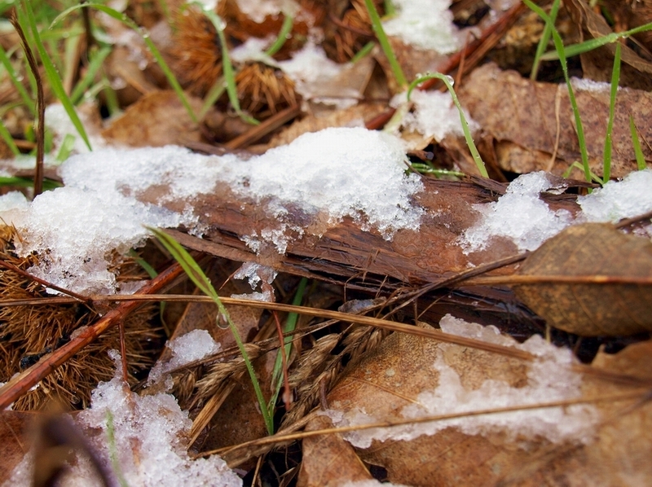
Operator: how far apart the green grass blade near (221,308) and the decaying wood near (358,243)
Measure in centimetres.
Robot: 5.4 cm
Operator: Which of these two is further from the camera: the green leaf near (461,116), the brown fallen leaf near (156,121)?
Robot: the brown fallen leaf
